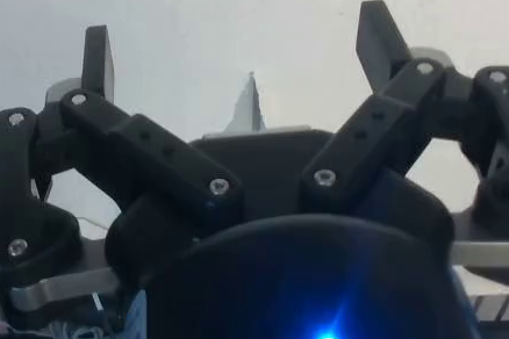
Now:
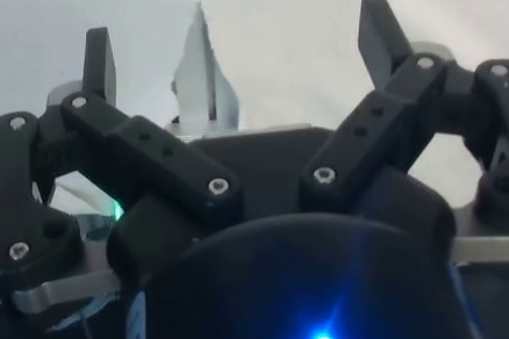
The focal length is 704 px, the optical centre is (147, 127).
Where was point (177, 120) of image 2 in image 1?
hidden
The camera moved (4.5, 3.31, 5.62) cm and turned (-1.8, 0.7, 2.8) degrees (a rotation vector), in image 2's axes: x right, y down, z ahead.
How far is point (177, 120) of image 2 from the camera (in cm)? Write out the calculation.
Match in image 1: hidden, so can't triangulate
Estimated depth: about 76.0 cm
